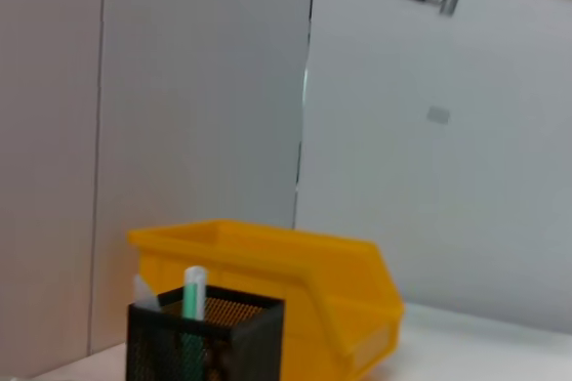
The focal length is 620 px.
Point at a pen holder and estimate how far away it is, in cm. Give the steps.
Location: (202, 378)
Opposite edges: (126, 364), (279, 369)
Size in the image = sqrt((279 - 126)**2 + (369 - 364)**2) = 153 px
True size ~ 9.6 cm
Depth = focal length * true size / size in the image = 620 * 9.6 / 153 = 38.9 cm
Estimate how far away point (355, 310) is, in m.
0.602
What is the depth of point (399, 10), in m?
0.877
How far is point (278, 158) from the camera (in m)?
0.871
